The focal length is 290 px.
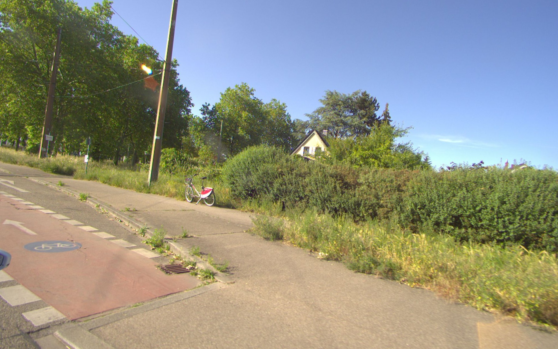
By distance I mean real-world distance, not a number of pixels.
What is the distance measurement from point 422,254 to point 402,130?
33.0 feet

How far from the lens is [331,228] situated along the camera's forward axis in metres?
5.79

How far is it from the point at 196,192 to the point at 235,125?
42.3 meters

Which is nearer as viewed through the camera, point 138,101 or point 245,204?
point 245,204

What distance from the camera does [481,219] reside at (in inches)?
286

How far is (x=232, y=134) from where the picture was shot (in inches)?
1943

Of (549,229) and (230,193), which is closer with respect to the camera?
(549,229)

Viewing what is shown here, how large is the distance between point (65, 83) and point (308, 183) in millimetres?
32021

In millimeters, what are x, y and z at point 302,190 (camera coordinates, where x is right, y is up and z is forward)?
(766, -282, 9996)

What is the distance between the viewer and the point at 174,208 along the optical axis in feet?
31.6

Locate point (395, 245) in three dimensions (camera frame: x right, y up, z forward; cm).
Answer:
(204, -108, 509)

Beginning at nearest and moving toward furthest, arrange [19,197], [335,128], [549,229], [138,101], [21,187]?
1. [549,229]
2. [19,197]
3. [21,187]
4. [138,101]
5. [335,128]

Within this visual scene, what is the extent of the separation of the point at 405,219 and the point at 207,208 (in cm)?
663

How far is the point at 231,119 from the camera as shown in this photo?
53105 mm

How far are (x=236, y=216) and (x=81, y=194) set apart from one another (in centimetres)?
565

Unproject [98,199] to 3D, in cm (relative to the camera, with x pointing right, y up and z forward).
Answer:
(-626, -58, 988)

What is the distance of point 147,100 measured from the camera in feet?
108

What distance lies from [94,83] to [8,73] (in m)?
5.91

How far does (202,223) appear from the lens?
7.64m

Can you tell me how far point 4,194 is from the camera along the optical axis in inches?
358

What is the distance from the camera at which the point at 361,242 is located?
5.29m

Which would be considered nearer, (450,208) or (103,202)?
(450,208)

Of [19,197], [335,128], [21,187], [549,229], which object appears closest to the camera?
[549,229]
